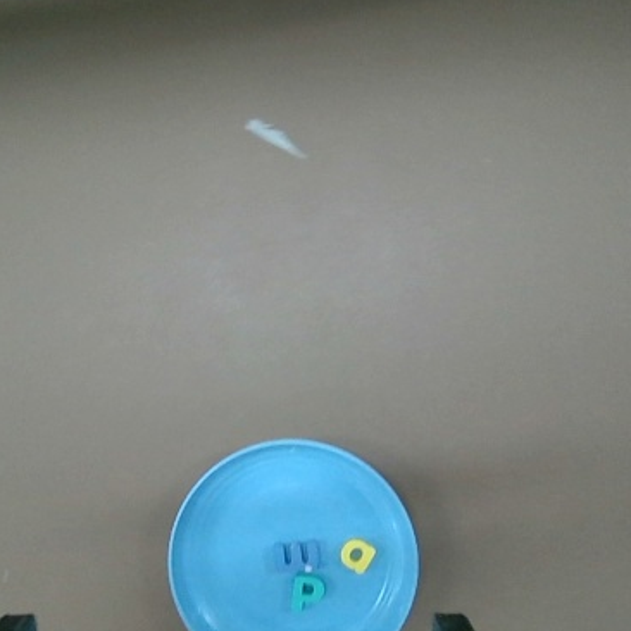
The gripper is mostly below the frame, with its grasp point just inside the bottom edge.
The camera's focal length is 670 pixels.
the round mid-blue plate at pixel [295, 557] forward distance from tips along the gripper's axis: 367 mm
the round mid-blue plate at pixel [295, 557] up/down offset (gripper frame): down: 117 mm
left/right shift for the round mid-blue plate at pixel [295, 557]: right: 23 mm
